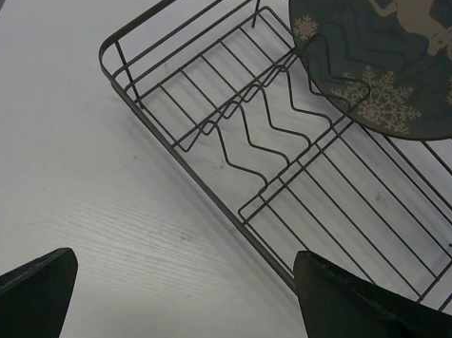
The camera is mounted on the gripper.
Estimate the straight-line distance from the gripper tips to the teal plate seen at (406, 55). In inches, please. Tell me briefly.
Answer: It's 11.6 inches.
Which direction and how far sideways to align the fingertips with the rack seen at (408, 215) (inches)? Tell me briefly.
Answer: That's 9.8 inches to the right.
Would moving the gripper 10 inches in its pointing direction leave it still before the rack? True or false?
Answer: False
